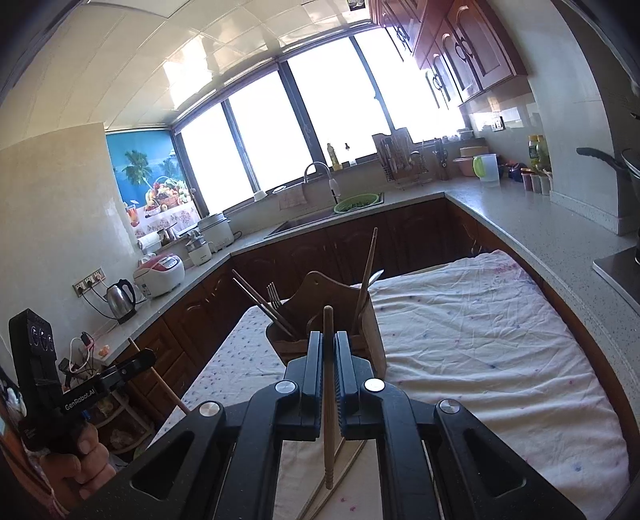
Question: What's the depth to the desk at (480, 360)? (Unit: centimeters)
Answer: 30.6 cm.

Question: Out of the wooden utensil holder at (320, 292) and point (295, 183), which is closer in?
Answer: The wooden utensil holder at (320, 292).

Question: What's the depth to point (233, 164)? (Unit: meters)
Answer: 2.089 m.

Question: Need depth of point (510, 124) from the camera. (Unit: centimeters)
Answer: 90.3 cm.

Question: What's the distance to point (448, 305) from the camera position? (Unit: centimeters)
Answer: 45.1 cm.

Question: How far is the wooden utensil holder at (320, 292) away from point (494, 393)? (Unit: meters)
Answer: 0.293 m.

